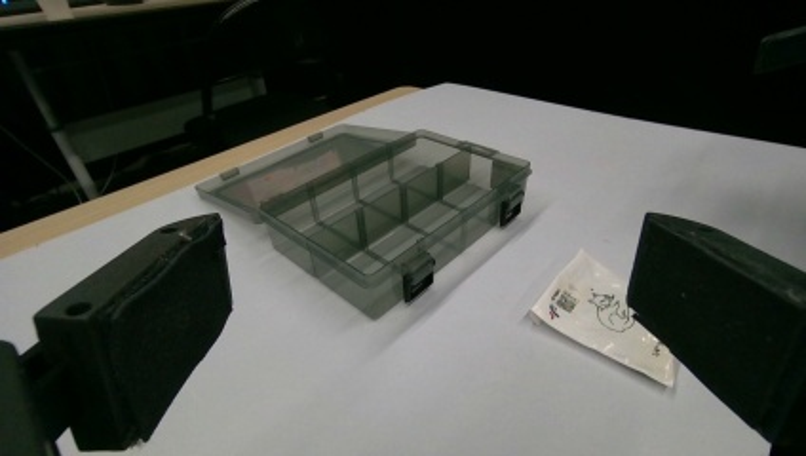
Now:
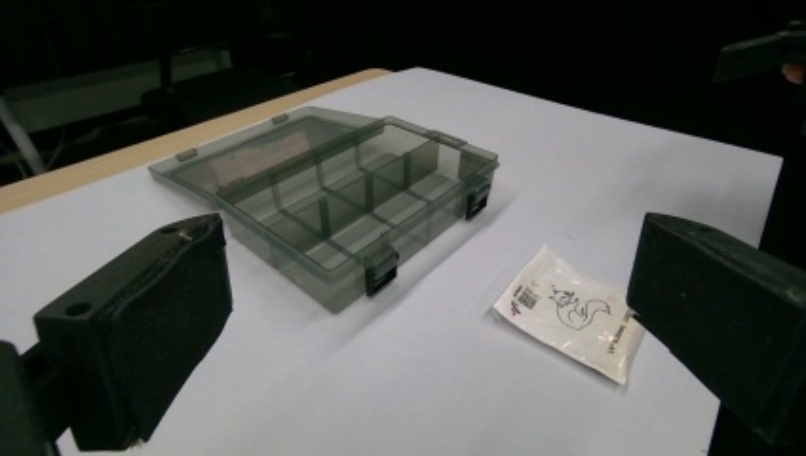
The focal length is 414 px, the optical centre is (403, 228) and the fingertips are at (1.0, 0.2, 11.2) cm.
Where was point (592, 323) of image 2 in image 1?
[634, 326]
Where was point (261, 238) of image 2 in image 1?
[302, 248]
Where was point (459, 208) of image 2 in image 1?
[492, 215]
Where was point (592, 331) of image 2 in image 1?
[634, 333]
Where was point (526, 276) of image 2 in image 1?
[563, 280]
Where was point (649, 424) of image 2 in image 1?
[700, 428]
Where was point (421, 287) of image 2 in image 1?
[458, 293]
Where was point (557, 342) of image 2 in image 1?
[599, 345]
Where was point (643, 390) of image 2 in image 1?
[692, 393]
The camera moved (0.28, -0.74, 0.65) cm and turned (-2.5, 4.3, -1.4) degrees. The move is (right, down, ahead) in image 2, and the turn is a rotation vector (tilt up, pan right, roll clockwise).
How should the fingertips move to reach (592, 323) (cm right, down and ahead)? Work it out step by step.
Match in image 1: (634, 326)
Lens distortion: small
Without the rotation = (634, 326) rotated by (2.5, -4.3, 1.4) degrees = (591, 309)
Parallax in y = 309 - 323 = -14 px
Pixels from centre = 309 - 228 = 81 px
Depth = (focal length · move down - pixels from centre · move ahead) / parallax = (414 · (-0.74) - 81 · 0.65) / (-14) = (-306.36 - 52.65) / (-14) = -359.01 / (-14) = 25.6 cm
Right of the camera ≈ 11.8 cm
Down from the camera ≈ 6.0 cm
From the fingertips = (right, down, depth) - fingertips = (11.8, 6.0, 25.6) - (1.0, 0.2, 11.2) = (10.8, 5.8, 14.4) cm
Would closing now pinch that exact spot? no
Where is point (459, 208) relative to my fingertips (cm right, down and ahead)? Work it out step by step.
Match in image 1: (492, 215)
Lens distortion: small
Without the rotation = (492, 215) rotated by (2.5, -4.3, 1.4) degrees = (461, 199)
Parallax in y = 199 - 208 = -9 px, too small to triangulate
Depth by eye ≈ 33.9 cm
Right of the camera = (x - centre x) · depth / focal length = (459 - 403) · 33.9 / 414 = 4.6 cm
Down from the camera = (y - centre y) · depth / focal length = (208 - 228) · 33.9 / 414 = -1.6 cm
From the fingertips = (right, down, depth) - fingertips = (4.6, -1.6, 33.9) - (1.0, 0.2, 11.2) = (3.6, -1.8, 22.7) cm
Would closing now pinch that exact spot? no
